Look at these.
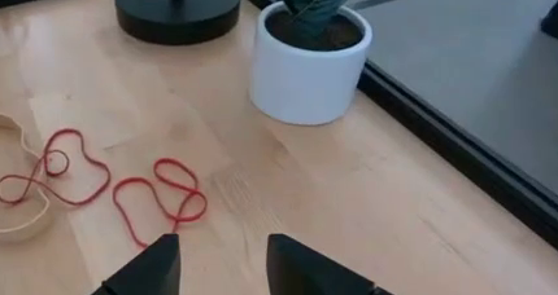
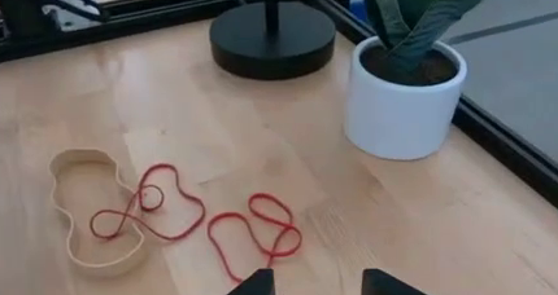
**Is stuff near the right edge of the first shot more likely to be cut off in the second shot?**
Yes.

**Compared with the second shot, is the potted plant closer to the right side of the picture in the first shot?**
No.

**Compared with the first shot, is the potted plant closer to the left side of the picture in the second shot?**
No.

